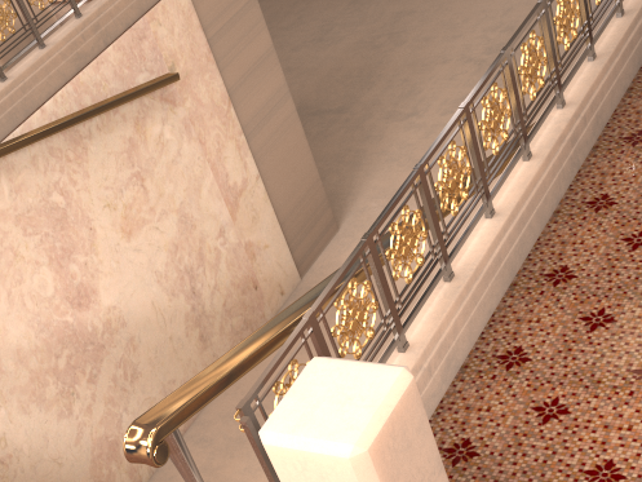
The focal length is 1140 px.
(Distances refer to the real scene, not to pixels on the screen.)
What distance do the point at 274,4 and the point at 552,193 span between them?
1238cm

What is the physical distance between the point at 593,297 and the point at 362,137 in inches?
334

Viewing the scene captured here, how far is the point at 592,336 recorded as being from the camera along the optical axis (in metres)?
4.54

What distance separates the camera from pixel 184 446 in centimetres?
375

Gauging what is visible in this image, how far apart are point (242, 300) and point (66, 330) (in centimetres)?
213

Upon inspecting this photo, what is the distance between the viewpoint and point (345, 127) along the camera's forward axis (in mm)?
13415

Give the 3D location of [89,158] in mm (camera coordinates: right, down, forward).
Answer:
(-1705, -589, 8730)

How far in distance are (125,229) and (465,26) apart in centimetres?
692

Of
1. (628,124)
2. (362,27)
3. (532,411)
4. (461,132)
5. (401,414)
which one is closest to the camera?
(401,414)

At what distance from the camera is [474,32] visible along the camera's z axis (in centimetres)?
1438

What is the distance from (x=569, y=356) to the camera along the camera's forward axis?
4.48 meters

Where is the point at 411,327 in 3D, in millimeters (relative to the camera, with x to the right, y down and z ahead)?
(359, 341, 4524)

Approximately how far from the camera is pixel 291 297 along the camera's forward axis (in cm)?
1090

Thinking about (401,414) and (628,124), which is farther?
(628,124)

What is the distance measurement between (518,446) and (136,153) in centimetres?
562

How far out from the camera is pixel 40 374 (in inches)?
328

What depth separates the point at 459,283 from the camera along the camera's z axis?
15.3 ft

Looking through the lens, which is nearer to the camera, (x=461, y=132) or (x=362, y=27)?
(x=461, y=132)

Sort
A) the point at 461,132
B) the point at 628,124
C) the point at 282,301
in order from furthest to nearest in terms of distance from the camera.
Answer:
the point at 282,301 → the point at 628,124 → the point at 461,132

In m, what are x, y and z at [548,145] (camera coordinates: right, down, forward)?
(1.04, -0.43, 5.34)

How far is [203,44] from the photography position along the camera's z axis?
9790 millimetres

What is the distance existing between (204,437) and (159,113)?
2.66 meters

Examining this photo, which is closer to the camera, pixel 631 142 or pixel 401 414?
pixel 401 414
